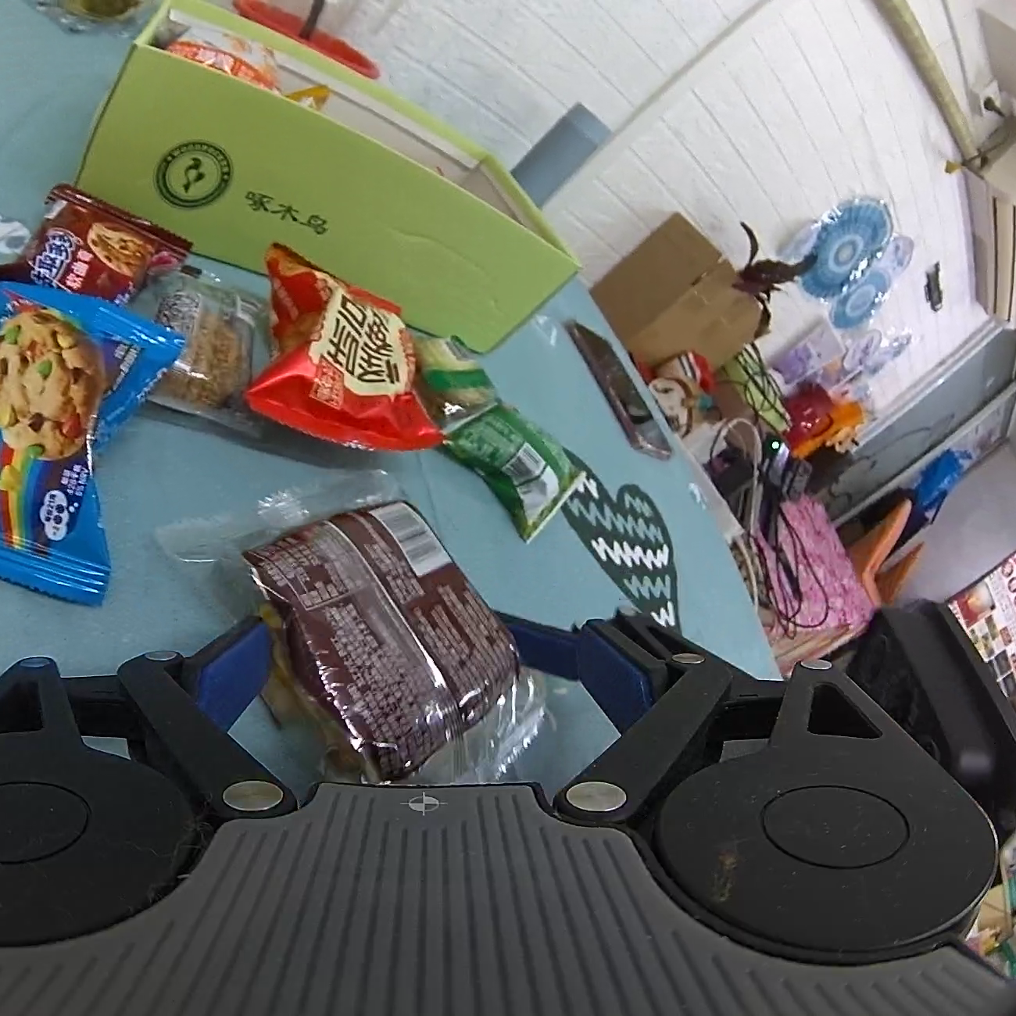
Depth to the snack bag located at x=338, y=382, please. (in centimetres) 21.7 centimetres
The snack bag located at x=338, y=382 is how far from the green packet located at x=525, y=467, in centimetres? 11.5 centimetres
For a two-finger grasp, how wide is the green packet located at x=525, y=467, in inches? 1.6 inches
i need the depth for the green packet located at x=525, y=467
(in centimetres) 29.2 centimetres
